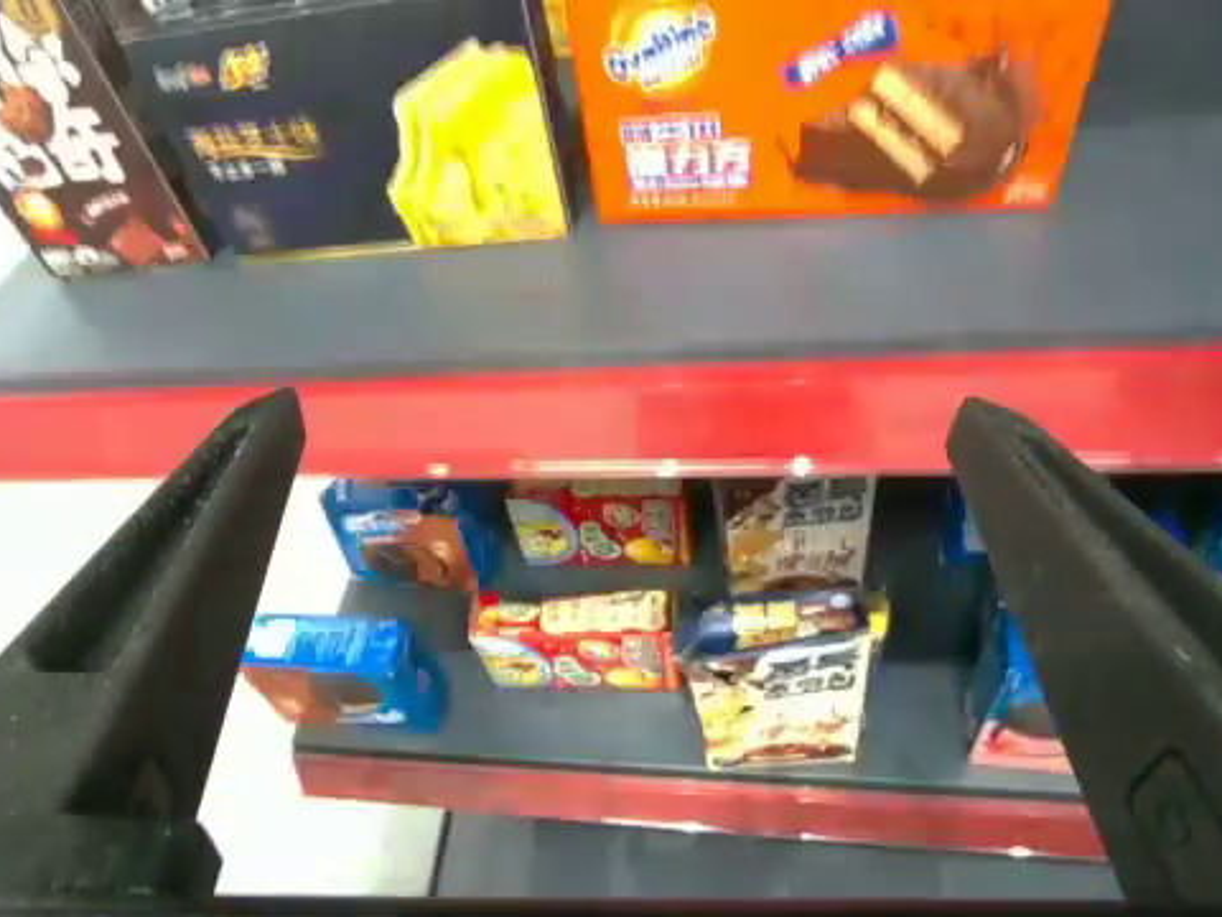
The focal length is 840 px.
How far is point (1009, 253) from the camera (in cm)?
29.5
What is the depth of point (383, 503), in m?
0.667
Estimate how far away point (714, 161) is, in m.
0.313
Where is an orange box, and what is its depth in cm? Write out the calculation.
Position in the image: (828, 103)
Edge pixels: (581, 112), (1080, 112)
Size in the image = 1080 - 581 = 499 px
Actual size: about 17.2 cm
Depth = focal length * actual size / size in the image = 840 * 17.2 / 499 = 29.0 cm
